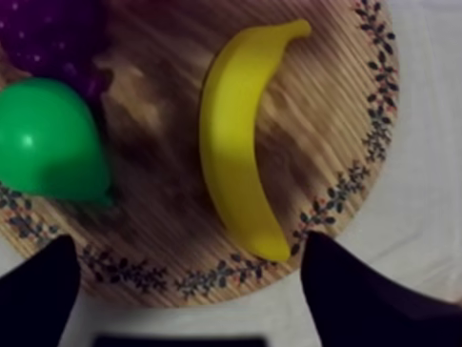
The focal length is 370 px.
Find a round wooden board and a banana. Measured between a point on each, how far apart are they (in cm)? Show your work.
Round wooden board: at (162, 260), depth ≈ 23.1 cm
Banana: at (249, 59), depth ≈ 19.3 cm
Offset in the image plane ≈ 12.7 cm
Depth offset = 23.1 − 19.3 = 3.8 cm
Straight-line distance = √(offset in the image plane² + depth offset²) = √(12.7² + 3.8²) = 13.3 cm
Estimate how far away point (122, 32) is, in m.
0.209
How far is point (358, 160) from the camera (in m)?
0.232
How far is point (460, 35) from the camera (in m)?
0.235
